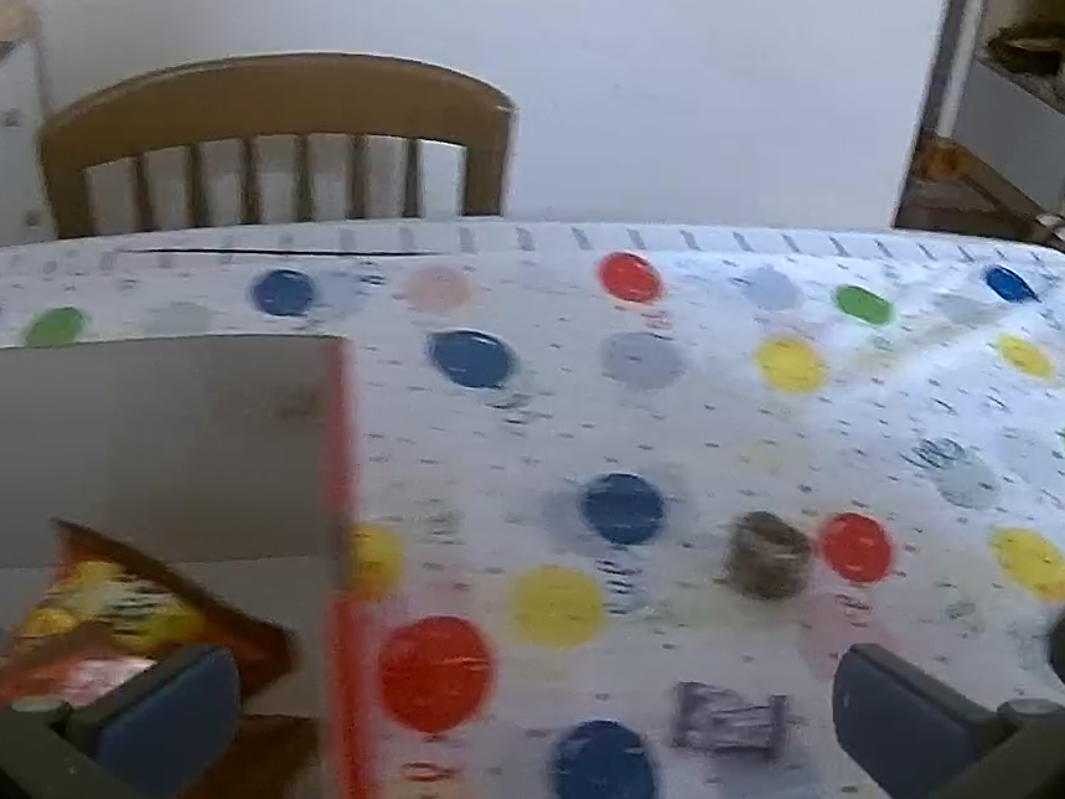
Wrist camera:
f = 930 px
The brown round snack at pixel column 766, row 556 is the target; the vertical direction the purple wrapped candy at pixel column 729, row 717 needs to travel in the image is up.
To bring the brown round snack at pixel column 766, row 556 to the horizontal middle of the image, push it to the left.
